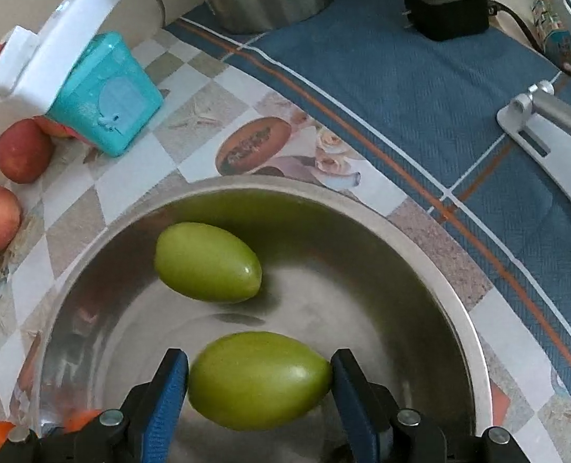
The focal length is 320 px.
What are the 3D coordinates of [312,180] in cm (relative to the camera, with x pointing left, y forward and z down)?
(-1.5, 17.8, -2.9)

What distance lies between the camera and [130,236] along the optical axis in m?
0.16

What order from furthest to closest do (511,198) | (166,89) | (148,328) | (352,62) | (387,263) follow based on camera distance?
1. (166,89)
2. (352,62)
3. (148,328)
4. (511,198)
5. (387,263)

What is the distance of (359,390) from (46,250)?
27.2cm

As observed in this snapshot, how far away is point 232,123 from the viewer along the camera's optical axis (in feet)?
0.71

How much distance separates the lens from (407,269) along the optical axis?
0.375 ft

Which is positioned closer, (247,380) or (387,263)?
(247,380)

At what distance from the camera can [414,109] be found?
0.18 meters

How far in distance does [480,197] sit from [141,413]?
0.17 meters

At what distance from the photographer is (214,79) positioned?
249 mm

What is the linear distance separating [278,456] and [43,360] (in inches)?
5.85

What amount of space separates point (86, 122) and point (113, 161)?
0.05m

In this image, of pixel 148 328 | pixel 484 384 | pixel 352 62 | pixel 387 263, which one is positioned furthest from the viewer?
pixel 352 62

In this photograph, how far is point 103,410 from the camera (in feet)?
0.49

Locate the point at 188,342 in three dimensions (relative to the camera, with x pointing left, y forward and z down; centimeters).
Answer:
(5.1, 15.9, 5.9)

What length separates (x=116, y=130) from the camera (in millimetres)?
227

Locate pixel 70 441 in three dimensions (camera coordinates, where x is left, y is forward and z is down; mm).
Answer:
(55, 56, 53)

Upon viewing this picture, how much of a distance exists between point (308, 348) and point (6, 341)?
285 mm

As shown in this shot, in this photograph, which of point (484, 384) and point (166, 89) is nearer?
point (484, 384)

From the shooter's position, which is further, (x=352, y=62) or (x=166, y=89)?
(x=166, y=89)

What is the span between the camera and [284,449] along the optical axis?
124mm

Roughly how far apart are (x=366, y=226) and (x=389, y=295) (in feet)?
0.10

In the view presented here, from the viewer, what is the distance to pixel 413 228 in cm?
15.1
